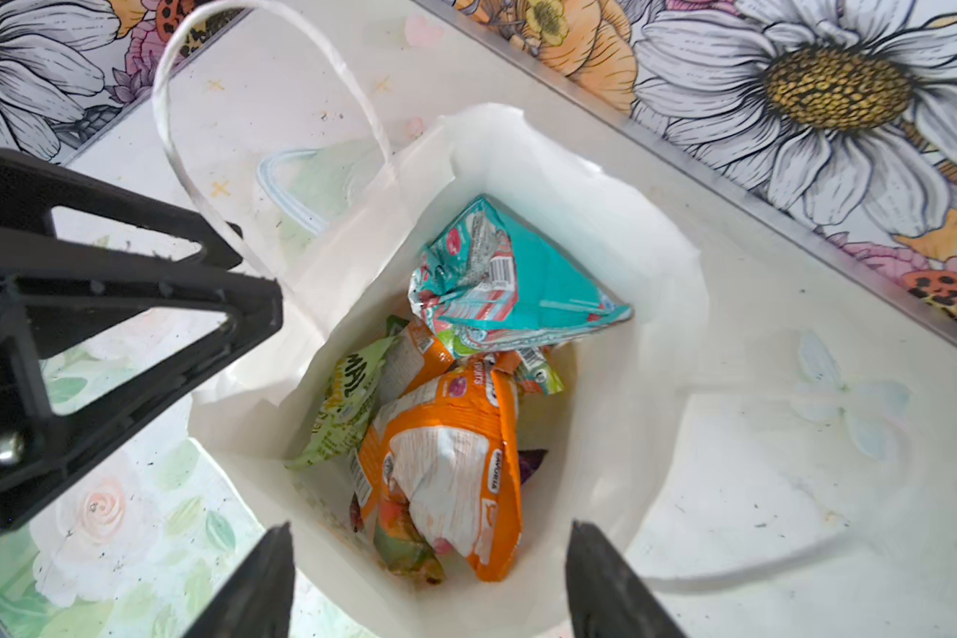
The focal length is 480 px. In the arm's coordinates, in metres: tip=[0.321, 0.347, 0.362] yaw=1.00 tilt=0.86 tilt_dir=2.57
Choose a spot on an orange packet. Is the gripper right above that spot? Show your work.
Orange packet: at (441, 437)
Where the gripper would land: (425, 513)
Gap right in the picture ≈ 0.009 m
Gap up in the picture ≈ 0.034 m
Picture right, in the arm's axes = (cos(yaw), sin(yaw)) = (cos(1.00), sin(1.00)) = (0.540, 0.841)
Picture up, in the arm's axes = (-sin(yaw), cos(yaw)) = (-0.841, 0.540)
Move = gap right * picture right + gap up * picture up = 0.009 * (0.540, 0.841) + 0.034 * (-0.841, 0.540) = (-0.024, 0.026) m
Target = tip + move = (0.321, 0.347) + (-0.024, 0.026) = (0.297, 0.373) m
Length of the move = sqrt((-0.024)^2 + 0.026^2) = 0.035 m
Lined up (within 0.02 m)? 0.035 >= 0.02, so no
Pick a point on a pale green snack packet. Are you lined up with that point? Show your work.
Pale green snack packet: at (350, 398)
Where the gripper would land: (425, 513)
Gap right in the picture ≈ -0.047 m
Gap up in the picture ≈ 0.061 m
Picture right, in the arm's axes = (cos(yaw), sin(yaw)) = (cos(1.00), sin(1.00)) = (0.540, 0.841)
Picture up, in the arm's axes = (-sin(yaw), cos(yaw)) = (-0.841, 0.540)
Move = gap right * picture right + gap up * picture up = -0.047 * (0.540, 0.841) + 0.061 * (-0.841, 0.540) = (-0.077, -0.007) m
Target = tip + move = (0.321, 0.347) + (-0.077, -0.007) = (0.244, 0.340) m
Length of the move = sqrt((-0.077)^2 + (-0.007)^2) = 0.077 m
Lined up (within 0.02 m)? 0.077 >= 0.02, so no
